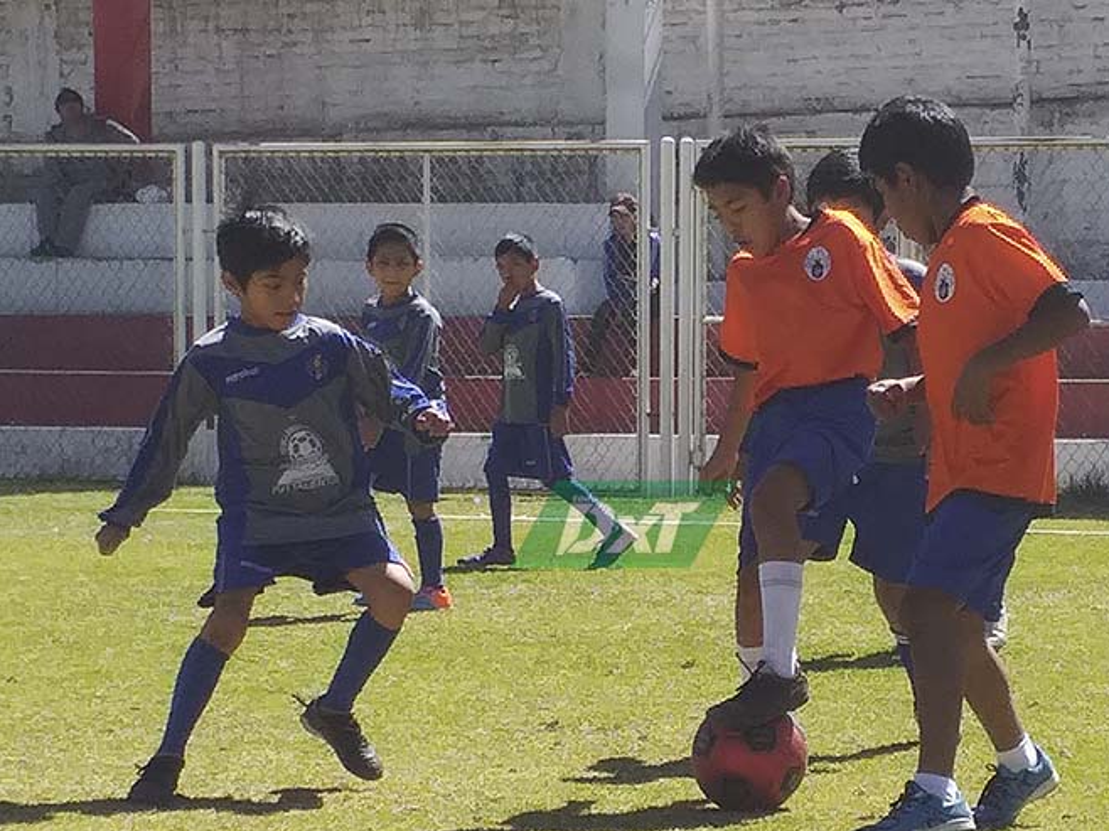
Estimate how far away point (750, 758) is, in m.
6.33
